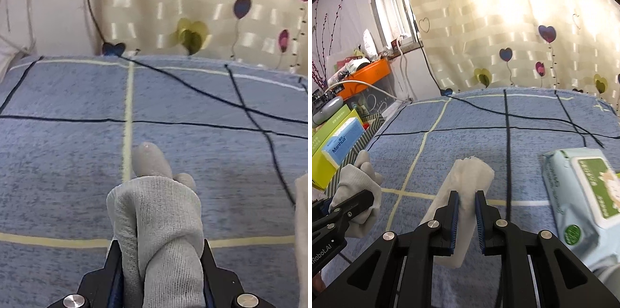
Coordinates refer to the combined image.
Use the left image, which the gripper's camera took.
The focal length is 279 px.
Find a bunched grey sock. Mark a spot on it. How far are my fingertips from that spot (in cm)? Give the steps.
Where the fingertips would meet: pixel (156, 249), depth ≈ 13.1 cm
Bunched grey sock: pixel (159, 254), depth ≈ 9.0 cm
Ahead = object depth - fingertip depth = 9.0 - 13.1 = -4.1 cm
Right of the fingertips ≈ 0.1 cm
Down from the fingertips ≈ -0.9 cm
Straight-line distance = √(ahead² + right² + down²) = √((-4.1)² + 0.1² + (-0.9)²) = 4.2 cm
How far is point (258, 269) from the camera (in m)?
0.207
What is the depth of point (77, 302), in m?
0.076
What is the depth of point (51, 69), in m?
0.384
